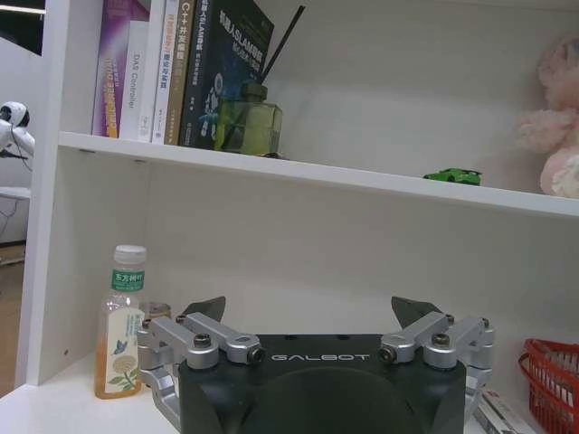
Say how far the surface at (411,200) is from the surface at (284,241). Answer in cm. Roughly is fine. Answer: 24
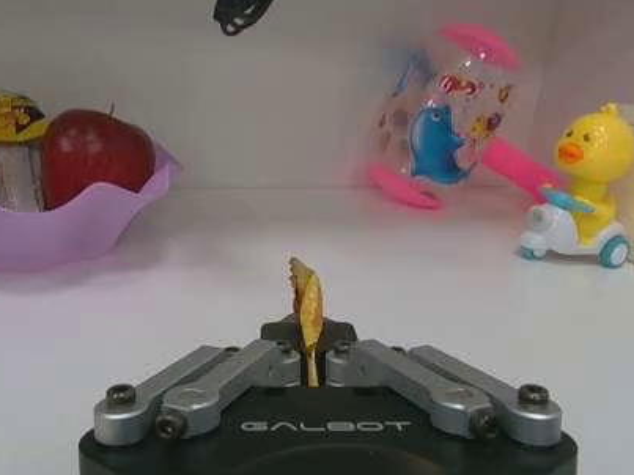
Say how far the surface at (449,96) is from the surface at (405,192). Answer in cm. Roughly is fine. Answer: 10
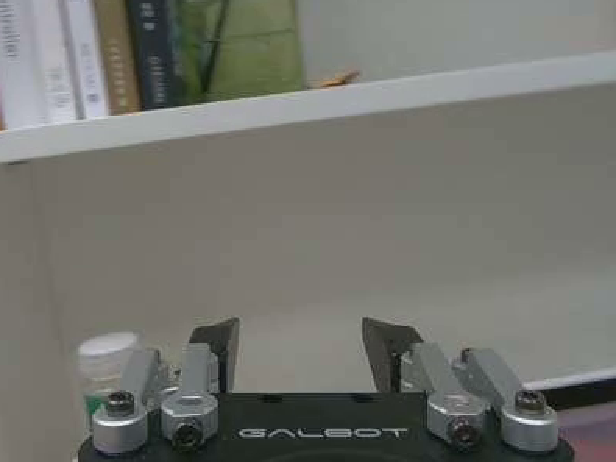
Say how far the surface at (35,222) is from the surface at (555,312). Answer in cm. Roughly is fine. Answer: 53
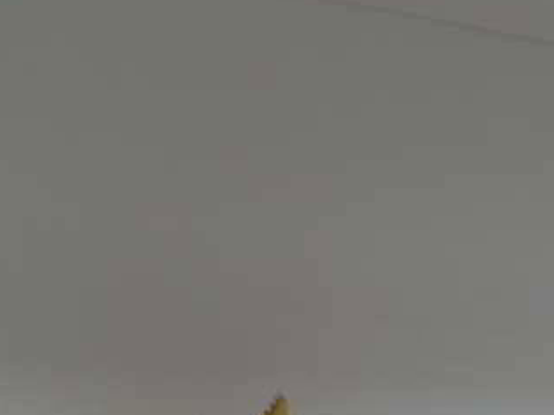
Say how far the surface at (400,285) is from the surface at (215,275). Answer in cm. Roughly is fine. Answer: 11
